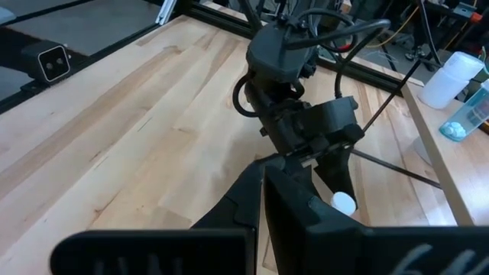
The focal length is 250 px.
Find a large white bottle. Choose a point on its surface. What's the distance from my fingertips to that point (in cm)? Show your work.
Where the fingertips would meet: at (266, 178), depth: about 10.9 cm
Large white bottle: at (447, 83), depth: about 28.7 cm
Ahead = object depth - fingertip depth = 28.7 - 10.9 = 17.8 cm
Right of the fingertips: about 22.8 cm
Down from the fingertips: about -8.0 cm
Straight-line distance = sqrt(ahead^2 + right^2 + down^2) = sqrt(17.8^2 + 22.8^2 + (-8.0)^2) = 30.0 cm
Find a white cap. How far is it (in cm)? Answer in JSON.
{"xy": [344, 205], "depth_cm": 26.8}
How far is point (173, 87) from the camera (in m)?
0.446
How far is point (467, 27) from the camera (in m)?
3.195
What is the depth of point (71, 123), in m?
0.330
